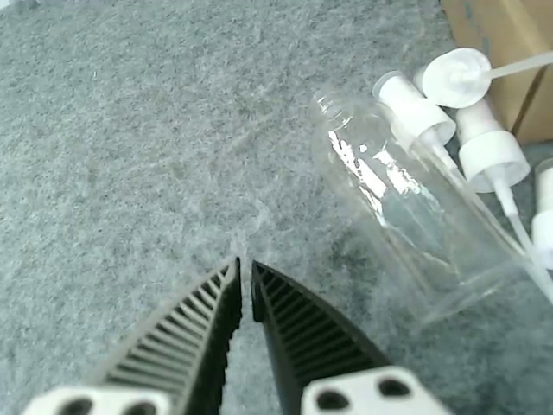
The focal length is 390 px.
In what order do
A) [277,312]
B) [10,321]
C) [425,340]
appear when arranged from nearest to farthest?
1. [277,312]
2. [425,340]
3. [10,321]

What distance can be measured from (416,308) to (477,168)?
0.205ft

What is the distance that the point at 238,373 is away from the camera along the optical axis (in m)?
0.163

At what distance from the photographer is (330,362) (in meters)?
0.087

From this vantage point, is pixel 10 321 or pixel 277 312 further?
pixel 10 321

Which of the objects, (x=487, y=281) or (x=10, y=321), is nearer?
(x=487, y=281)

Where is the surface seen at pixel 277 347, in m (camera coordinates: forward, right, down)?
(0.094, 0.000, 0.033)

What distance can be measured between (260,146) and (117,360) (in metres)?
0.147

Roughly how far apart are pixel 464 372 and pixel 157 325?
4.34 inches

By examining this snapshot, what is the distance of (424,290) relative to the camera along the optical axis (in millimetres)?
155

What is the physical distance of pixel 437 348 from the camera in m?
0.146

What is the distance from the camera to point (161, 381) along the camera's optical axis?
8.0 cm

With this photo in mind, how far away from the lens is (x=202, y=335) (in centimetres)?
9.4

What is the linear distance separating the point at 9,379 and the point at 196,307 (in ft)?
0.501

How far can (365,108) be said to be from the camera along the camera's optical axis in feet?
0.628

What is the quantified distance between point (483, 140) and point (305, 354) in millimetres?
124

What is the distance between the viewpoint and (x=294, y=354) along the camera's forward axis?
0.090 meters

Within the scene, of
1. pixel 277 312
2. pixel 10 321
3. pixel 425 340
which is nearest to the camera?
pixel 277 312

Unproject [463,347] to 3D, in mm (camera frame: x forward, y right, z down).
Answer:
(144, 69, 50)

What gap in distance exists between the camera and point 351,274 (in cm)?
16.7

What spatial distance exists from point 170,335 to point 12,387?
15.2 centimetres

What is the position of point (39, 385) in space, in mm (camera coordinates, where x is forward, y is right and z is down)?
(188, -114, 84)

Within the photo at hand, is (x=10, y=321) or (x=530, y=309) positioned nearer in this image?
(x=530, y=309)
